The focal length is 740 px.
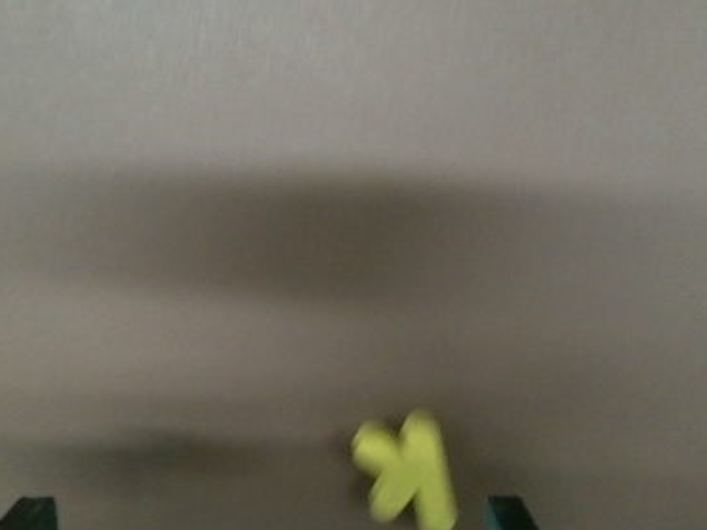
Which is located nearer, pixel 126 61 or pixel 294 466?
pixel 126 61

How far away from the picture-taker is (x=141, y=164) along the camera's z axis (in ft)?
0.607

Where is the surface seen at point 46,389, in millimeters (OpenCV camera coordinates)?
(-83, 34, 196)

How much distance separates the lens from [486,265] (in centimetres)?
19.9

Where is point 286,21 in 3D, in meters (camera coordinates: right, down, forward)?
(-0.017, -0.060, 0.180)

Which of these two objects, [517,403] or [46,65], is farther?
[517,403]

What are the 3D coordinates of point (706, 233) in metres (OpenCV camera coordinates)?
(0.095, -0.009, 0.202)

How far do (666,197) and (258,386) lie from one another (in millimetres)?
120

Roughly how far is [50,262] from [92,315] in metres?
0.018

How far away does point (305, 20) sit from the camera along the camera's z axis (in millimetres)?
181

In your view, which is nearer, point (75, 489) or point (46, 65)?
point (46, 65)

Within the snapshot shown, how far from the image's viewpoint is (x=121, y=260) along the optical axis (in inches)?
7.48

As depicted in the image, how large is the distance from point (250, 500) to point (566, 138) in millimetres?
131

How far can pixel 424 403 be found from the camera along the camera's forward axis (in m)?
0.207

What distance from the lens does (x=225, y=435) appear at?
0.204m

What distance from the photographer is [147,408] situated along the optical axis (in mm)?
200

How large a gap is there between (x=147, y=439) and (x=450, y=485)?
8.6 centimetres

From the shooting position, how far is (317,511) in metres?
0.211

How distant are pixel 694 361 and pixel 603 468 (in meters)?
0.039

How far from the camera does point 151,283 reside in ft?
0.630

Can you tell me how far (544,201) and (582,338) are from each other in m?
0.040
